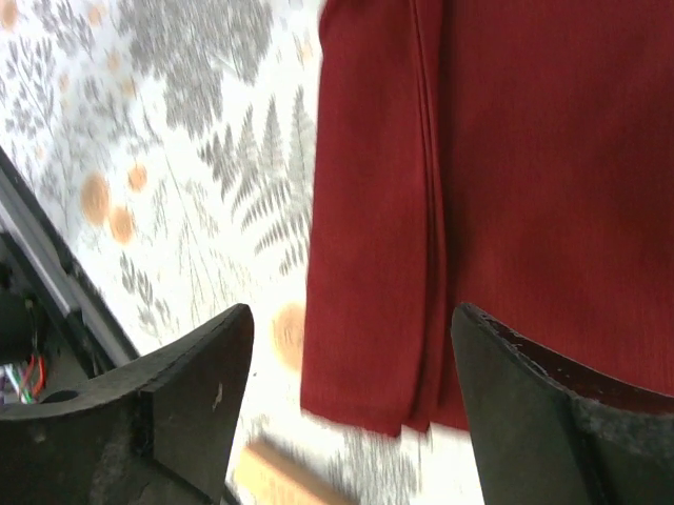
[INFO] camera range to pixel (566, 277): 17.7 cm
[INFO] more distant of pixel (78, 152) / pixel (186, 389): Pixel (78, 152)
[INFO] range to pixel (6, 94): 43.8 cm
[INFO] camera-to-pixel (576, 378) distance: 8.3 cm
[INFO] distance camera to pixel (210, 282): 29.6 cm
